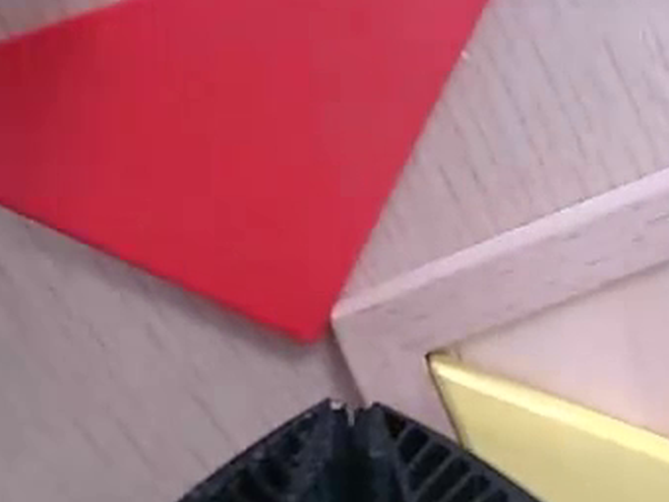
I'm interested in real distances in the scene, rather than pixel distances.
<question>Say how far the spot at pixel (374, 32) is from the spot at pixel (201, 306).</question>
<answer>approximately 4.5 centimeters</answer>
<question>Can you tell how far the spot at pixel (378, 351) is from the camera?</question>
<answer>approximately 12.6 centimeters</answer>
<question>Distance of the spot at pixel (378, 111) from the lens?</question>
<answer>approximately 12.2 centimeters</answer>
